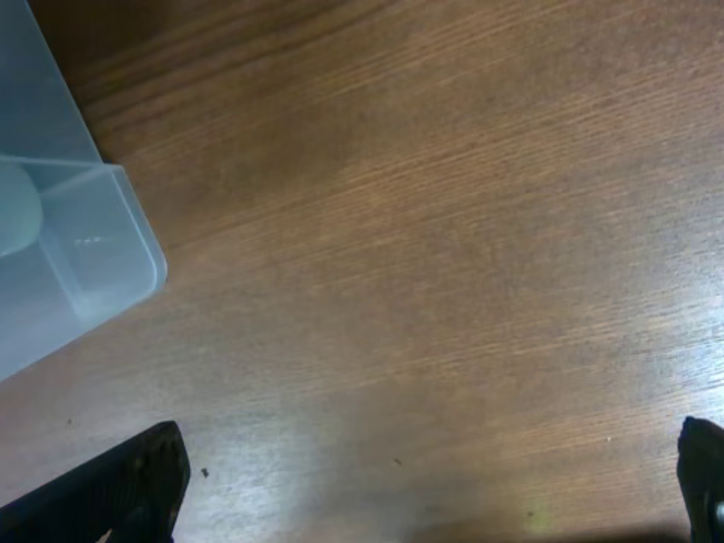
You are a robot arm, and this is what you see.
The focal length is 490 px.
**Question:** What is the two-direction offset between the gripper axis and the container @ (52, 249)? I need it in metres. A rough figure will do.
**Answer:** 0.23 m left and 0.04 m down

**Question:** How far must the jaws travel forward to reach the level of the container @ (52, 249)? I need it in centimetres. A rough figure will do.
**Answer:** 20 cm

